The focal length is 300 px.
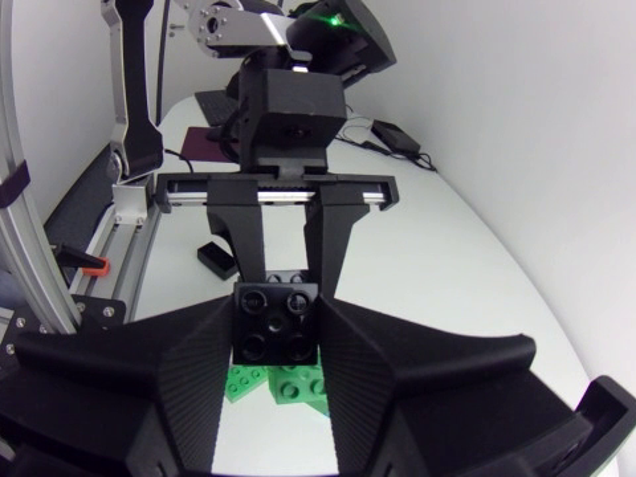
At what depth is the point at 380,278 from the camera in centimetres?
52.5

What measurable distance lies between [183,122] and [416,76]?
0.989m

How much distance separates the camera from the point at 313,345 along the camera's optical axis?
104 millimetres

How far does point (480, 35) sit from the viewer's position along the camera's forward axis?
2.454 ft

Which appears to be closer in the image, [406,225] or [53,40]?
[406,225]

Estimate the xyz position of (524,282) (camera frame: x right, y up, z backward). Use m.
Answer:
(0.537, -0.119, -0.642)

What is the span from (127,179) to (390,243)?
1.657 feet

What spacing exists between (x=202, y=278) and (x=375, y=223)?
15.75 inches

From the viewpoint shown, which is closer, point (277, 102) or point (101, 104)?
point (277, 102)

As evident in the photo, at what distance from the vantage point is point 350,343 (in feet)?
0.223

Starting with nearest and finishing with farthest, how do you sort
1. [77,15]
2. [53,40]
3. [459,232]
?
[459,232] < [53,40] < [77,15]

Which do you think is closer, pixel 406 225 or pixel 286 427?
pixel 286 427

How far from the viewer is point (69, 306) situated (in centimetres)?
19.2

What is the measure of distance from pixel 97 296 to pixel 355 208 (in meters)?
0.326

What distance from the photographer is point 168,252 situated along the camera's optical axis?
44.0 centimetres

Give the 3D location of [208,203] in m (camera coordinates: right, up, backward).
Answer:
(-0.059, 0.019, -0.156)

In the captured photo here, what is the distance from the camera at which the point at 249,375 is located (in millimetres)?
309

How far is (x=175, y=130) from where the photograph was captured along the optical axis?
82.0cm

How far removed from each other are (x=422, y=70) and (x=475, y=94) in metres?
0.359

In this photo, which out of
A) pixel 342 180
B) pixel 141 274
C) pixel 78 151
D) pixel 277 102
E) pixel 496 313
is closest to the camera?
pixel 277 102

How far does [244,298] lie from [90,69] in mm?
2318

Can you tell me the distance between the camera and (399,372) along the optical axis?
40 millimetres

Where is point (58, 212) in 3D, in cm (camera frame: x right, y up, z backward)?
(-156.8, 13.9, -133.5)
